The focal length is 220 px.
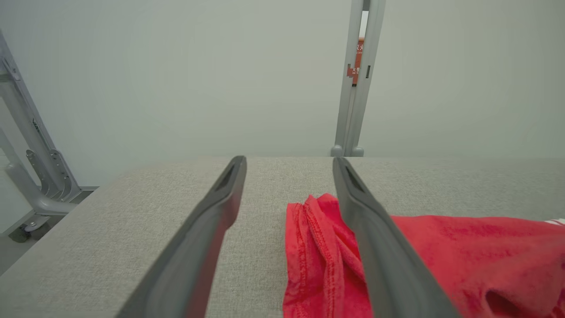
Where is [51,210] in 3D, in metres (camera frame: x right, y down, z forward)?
(-0.756, 0.195, 0.656)

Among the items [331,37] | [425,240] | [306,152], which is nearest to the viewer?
[425,240]

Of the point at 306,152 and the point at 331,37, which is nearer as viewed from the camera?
the point at 331,37

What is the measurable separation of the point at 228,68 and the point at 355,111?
0.399 m

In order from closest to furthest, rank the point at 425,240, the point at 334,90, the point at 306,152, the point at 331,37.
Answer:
the point at 425,240, the point at 331,37, the point at 334,90, the point at 306,152

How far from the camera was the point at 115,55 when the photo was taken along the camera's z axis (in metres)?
0.589

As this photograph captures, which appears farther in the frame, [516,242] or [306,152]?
[306,152]

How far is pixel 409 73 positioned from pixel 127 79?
81.8 cm

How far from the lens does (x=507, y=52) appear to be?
0.574m

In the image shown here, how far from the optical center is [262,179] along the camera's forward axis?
34.4 centimetres

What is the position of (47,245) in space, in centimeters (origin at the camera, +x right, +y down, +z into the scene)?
(-29.2, 11.7, 24.6)

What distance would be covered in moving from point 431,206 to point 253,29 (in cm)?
56.2

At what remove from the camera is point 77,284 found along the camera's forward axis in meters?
0.199

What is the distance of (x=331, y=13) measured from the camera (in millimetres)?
552

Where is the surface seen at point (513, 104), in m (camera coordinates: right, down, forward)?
(0.715, -0.147, 0.645)

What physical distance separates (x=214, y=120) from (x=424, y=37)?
25.25 inches

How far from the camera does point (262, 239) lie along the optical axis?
24.2 centimetres

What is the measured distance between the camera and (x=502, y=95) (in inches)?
24.88

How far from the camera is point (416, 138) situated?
0.707m

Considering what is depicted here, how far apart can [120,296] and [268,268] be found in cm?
13.8

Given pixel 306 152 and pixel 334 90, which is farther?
pixel 306 152

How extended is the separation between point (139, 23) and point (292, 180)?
1.950 ft

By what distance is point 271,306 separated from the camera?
182 mm
